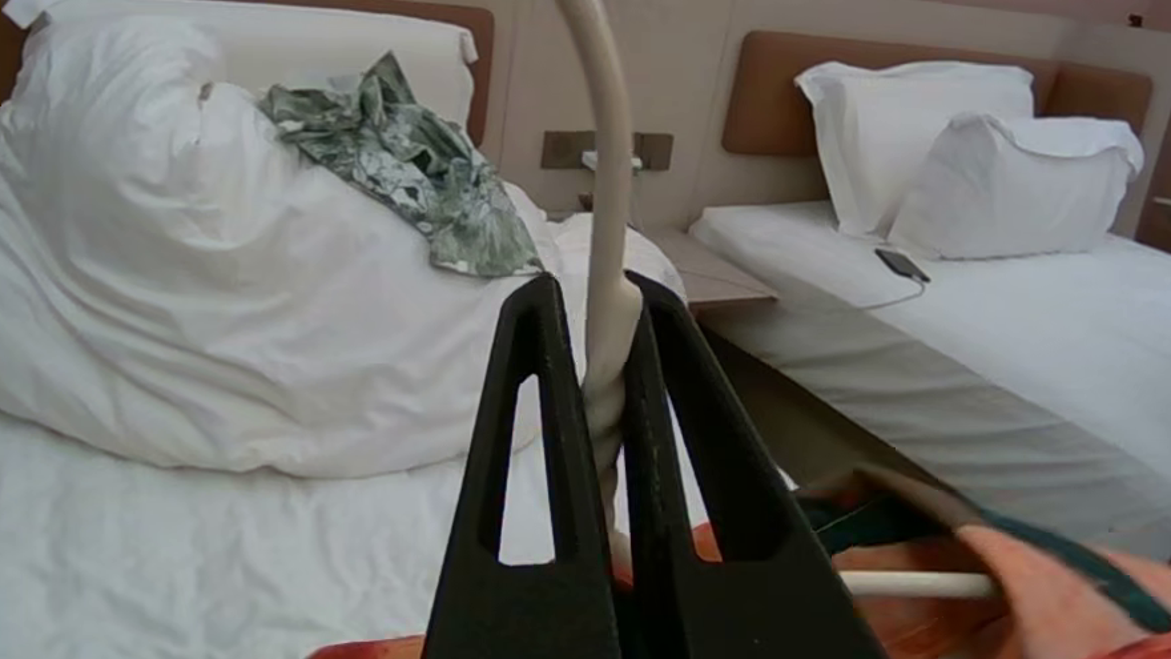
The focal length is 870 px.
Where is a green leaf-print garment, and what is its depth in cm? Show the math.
Pixel: (367, 132)
Opposite edges: (330, 89), (500, 276)
Size in the image = √((500 - 330)² + (276 - 89)²) = 253 px
Actual size ≈ 31.6 cm
Distance from the camera = focal length × actual size / size in the image = 870 × 31.6 / 253 = 108.7 cm
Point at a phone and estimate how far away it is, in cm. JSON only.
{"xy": [893, 258], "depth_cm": 188.6}
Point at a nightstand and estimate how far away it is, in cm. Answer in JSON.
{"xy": [716, 285], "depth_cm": 187.6}
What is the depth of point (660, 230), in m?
2.169
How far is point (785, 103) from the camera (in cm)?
214.7
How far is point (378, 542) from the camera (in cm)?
88.7
